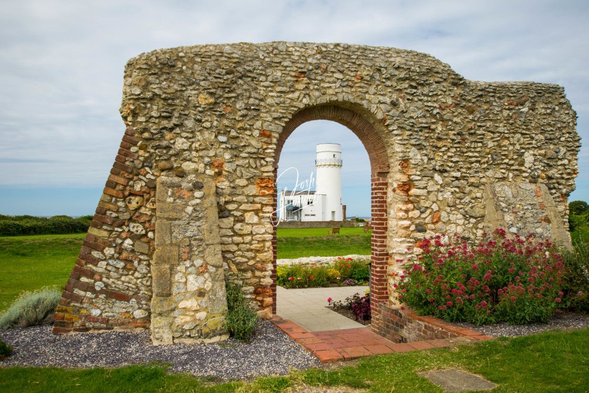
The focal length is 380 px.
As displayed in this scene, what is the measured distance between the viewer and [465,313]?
484cm

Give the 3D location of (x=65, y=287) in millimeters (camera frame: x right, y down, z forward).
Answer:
(-2888, 1150, 4828)

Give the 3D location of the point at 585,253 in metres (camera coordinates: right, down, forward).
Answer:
(4.24, 0.83, 5.57)

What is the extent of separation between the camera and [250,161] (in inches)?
223

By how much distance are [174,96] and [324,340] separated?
13.5 ft

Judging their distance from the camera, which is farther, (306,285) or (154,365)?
(306,285)

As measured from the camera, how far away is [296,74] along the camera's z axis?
5863 millimetres

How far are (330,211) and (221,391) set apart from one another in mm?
27901

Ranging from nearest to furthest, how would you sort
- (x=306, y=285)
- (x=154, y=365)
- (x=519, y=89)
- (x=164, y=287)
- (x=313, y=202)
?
1. (x=154, y=365)
2. (x=164, y=287)
3. (x=519, y=89)
4. (x=306, y=285)
5. (x=313, y=202)

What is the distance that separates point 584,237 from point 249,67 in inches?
352

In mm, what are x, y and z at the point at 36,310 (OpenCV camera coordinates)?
(-3381, 1489, 5008)

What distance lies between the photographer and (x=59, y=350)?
13.5ft

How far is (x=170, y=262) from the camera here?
462 centimetres

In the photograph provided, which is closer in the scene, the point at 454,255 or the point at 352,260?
the point at 454,255

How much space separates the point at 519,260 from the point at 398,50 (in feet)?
12.3

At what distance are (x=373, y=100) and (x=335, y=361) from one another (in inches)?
157

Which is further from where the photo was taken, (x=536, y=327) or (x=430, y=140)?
(x=430, y=140)

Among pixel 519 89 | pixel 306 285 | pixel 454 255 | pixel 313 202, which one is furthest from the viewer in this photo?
pixel 313 202

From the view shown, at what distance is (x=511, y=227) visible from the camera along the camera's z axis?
21.8 ft

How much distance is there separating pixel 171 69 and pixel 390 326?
504cm

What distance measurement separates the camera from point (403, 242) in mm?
6172

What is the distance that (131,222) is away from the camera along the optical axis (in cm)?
514

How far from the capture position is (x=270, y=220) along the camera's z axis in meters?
5.70
